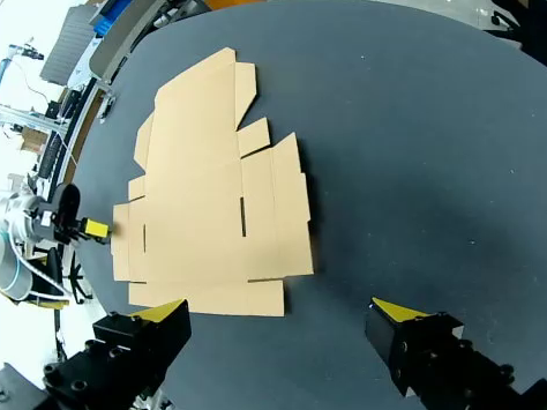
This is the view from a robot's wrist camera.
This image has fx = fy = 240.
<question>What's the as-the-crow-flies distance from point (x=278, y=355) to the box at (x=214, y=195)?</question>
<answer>19.9 centimeters</answer>
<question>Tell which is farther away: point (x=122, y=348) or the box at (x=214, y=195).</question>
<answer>the box at (x=214, y=195)</answer>
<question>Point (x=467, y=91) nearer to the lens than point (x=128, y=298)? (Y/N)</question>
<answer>Y</answer>
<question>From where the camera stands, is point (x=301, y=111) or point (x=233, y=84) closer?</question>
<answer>point (x=301, y=111)</answer>
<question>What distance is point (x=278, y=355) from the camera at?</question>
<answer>21.9 centimeters</answer>
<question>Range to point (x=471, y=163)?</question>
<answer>17.0 centimeters</answer>
